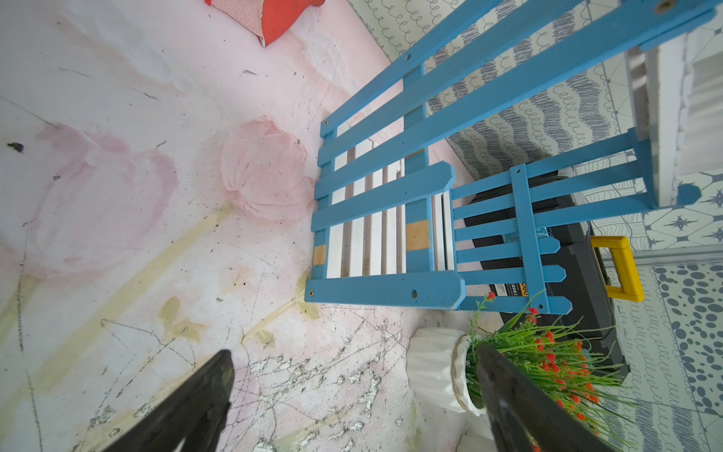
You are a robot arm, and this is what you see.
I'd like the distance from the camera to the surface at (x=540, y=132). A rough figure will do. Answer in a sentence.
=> Its depth is about 0.53 meters.
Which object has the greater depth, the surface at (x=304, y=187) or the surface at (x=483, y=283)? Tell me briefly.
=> Probably the surface at (x=483, y=283).
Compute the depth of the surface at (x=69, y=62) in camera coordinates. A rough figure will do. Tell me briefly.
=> 0.18 meters from the camera.
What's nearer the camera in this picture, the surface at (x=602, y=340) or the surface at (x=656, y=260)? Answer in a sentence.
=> The closer one is the surface at (x=602, y=340).
